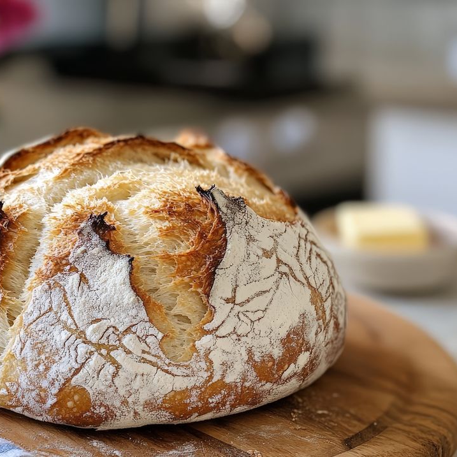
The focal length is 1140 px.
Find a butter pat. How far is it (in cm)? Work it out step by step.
Position in the image: (382, 227)
Endpoints: (336, 220), (429, 235)
Size in pixels = √((429 - 336)² + (235 - 220)²) = 94 px
True size ≈ 6.7 cm
Distance = focal length × true size / size in pixels = 1140 × 6.7 / 94 = 81.3 cm
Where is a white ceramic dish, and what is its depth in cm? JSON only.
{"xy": [401, 265], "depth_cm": 80.6}
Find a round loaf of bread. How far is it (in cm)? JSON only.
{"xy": [120, 285], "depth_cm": 59.2}
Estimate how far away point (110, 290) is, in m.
0.592
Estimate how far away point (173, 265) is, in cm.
60.7
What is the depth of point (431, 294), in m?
0.833
